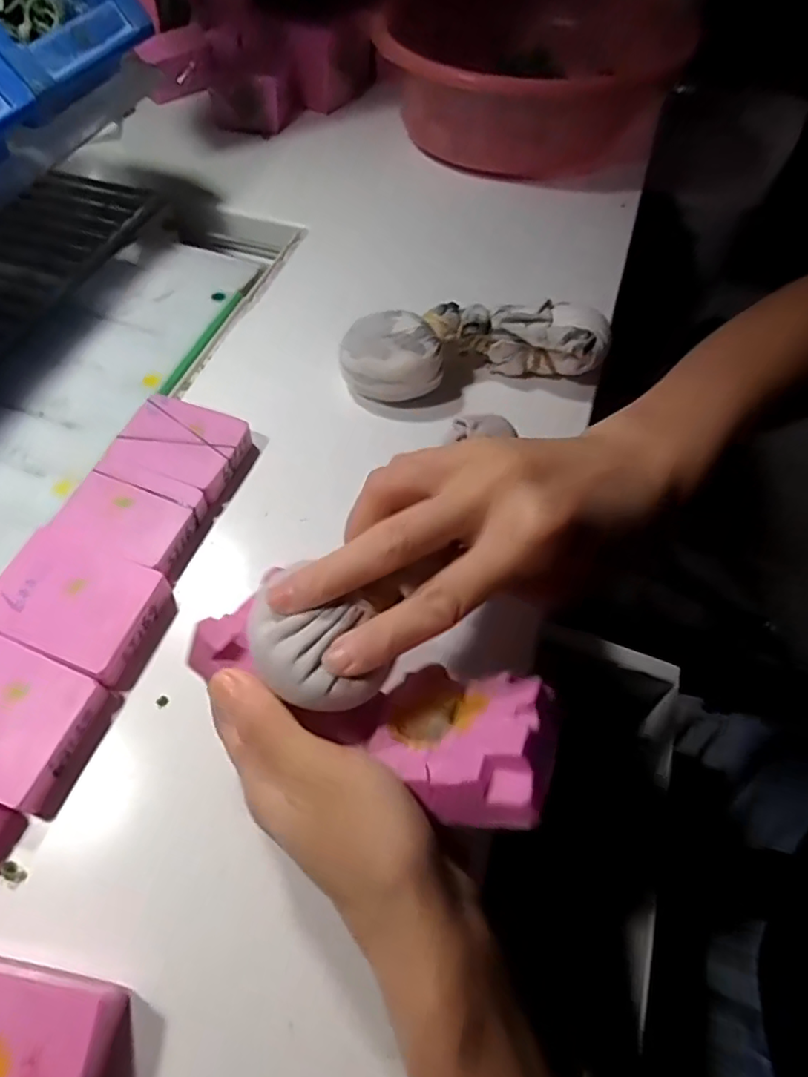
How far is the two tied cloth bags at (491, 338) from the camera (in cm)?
37.9
